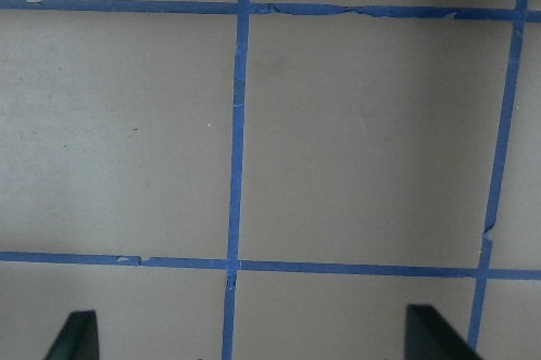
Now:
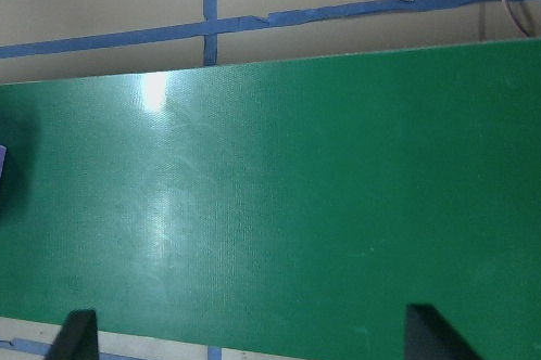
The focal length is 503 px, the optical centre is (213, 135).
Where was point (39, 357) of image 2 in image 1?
[74, 12]
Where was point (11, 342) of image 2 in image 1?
[41, 2]
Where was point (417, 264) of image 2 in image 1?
out of view
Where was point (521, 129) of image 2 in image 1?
out of view
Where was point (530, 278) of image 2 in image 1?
out of view
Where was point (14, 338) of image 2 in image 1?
out of view
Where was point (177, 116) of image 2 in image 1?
out of view
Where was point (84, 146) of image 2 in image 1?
out of view
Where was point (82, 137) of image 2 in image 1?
out of view
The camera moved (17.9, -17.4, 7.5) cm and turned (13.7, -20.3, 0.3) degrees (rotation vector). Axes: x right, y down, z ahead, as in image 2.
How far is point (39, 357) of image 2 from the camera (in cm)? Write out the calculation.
In image 1: (74, 12)
Lens distortion: small
Without the rotation = (74, 12) rotated by (-13.7, 20.3, -0.3) degrees = (257, 138)
Parallax in y = 138 - 357 = -219 px
Pixels from centre = 138 - 135 = 3 px
Depth = (focal length × move down - pixels from centre × move ahead) / parallax = (503 × (-17.4) - 3 × 7.5) / (-219) = (-8752.2 - 22.5) / (-219) = -8774.7 / (-219) = 40.1 cm
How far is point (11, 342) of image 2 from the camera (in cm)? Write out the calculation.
In image 1: (41, 2)
Lens distortion: small
Without the rotation = (41, 2) rotated by (-13.7, 20.3, -0.3) degrees = (228, 130)
Parallax in x = 228 - 11 = 217 px
Pixels from centre = 228 - 213 = 15 px
Depth = (focal length × move right - pixels from centre × move ahead) / parallax = (503 × 17.9 - 15 × 7.5) / 217 = (9003.7 - 112.5) / 217 = 8891.2 / 217 = 41.0 cm
